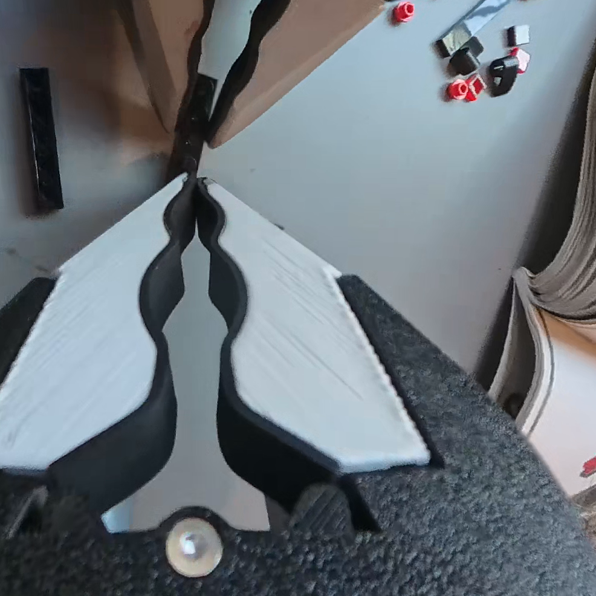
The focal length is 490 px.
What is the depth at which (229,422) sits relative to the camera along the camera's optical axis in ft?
0.250

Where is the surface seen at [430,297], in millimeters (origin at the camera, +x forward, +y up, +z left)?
(219, 2, -51)

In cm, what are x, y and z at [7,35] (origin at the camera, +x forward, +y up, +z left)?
(11.5, 7.4, 8.2)

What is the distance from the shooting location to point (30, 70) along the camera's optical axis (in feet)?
0.382

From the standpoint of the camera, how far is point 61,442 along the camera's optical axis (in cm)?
6.4

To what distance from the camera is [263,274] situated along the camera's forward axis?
0.099 m

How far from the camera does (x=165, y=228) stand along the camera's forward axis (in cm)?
10.6

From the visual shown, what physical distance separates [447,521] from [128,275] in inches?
2.52

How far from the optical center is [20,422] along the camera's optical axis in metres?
0.065

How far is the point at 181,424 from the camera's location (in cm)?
17.1

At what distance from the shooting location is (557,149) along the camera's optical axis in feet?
0.788

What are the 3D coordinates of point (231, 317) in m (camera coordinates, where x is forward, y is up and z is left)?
(0.106, -0.004, 0.016)

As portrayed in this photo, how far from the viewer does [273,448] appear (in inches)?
2.83
